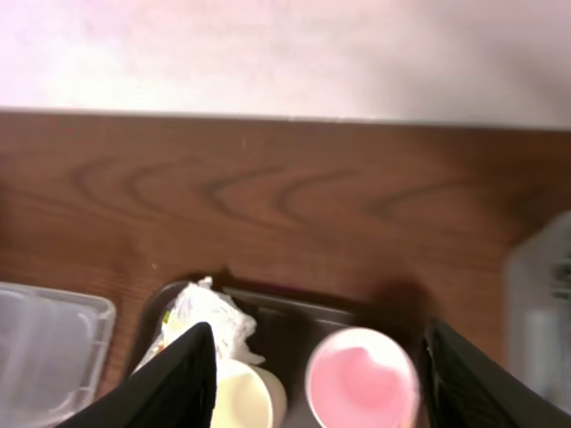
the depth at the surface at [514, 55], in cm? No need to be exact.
31 centimeters
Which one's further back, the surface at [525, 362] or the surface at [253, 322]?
The surface at [253, 322]
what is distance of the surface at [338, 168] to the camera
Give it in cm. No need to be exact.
43 centimeters
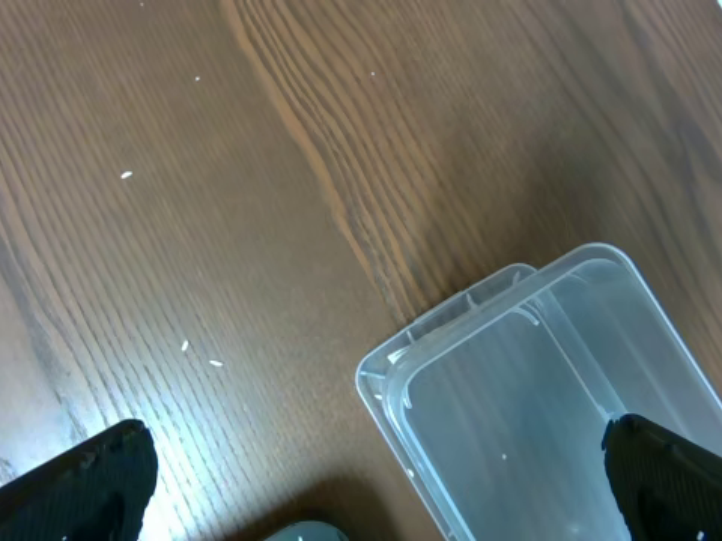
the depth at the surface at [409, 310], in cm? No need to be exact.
32 centimeters
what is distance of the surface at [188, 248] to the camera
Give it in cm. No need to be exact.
31 centimeters
